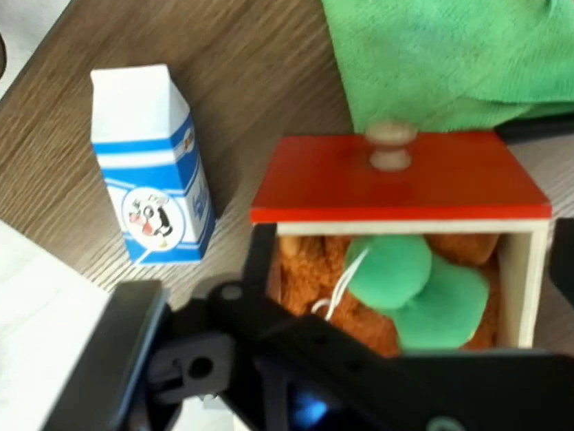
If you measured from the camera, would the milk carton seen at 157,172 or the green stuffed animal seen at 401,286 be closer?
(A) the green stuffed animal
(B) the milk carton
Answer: A
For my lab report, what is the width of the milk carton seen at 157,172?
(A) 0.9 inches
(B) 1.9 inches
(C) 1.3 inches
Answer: B
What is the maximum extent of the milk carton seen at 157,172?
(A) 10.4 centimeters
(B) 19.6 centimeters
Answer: A
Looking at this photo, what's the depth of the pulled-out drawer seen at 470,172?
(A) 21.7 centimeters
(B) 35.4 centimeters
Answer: A
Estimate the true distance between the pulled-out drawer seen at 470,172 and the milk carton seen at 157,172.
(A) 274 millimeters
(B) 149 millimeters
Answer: B
